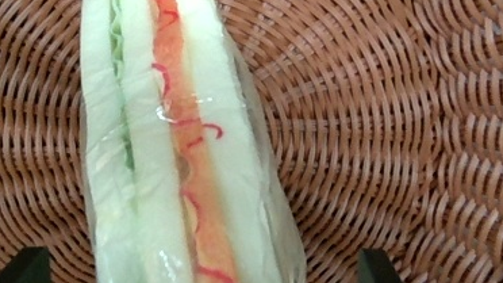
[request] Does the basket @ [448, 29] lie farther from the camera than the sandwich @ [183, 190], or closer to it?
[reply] Farther.
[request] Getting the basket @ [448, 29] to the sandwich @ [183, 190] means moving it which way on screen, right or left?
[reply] Left.
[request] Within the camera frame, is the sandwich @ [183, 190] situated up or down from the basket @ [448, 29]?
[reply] Down.
